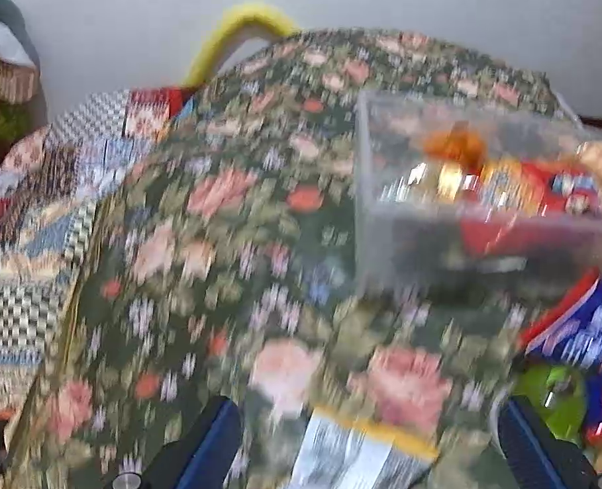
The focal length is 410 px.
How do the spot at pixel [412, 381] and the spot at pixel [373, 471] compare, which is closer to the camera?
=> spot at pixel [373, 471]
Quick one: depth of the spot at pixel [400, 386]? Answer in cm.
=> 21.1
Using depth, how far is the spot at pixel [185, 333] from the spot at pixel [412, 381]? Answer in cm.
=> 14.7
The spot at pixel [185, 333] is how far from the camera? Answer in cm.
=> 25.7
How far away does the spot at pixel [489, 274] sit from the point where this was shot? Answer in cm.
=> 24.2
